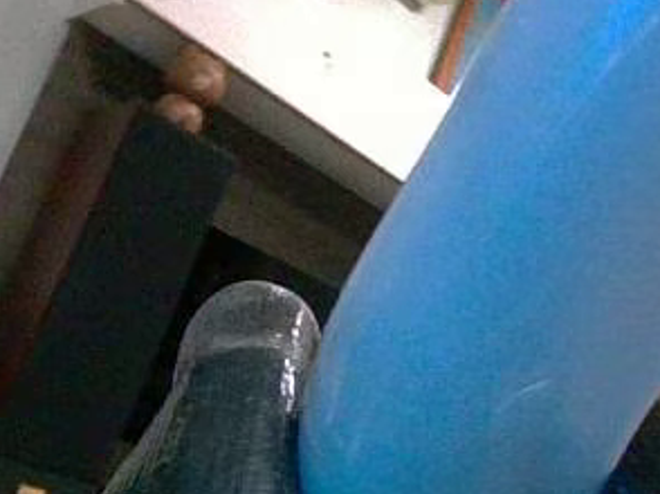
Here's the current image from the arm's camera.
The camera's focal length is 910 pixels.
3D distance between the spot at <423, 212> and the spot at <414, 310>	0.7 cm
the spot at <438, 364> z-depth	6.0 cm
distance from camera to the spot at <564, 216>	5.8 cm
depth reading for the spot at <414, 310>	6.1 cm
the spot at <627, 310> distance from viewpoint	5.9 cm
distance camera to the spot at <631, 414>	6.2 cm
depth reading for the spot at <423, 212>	6.3 cm
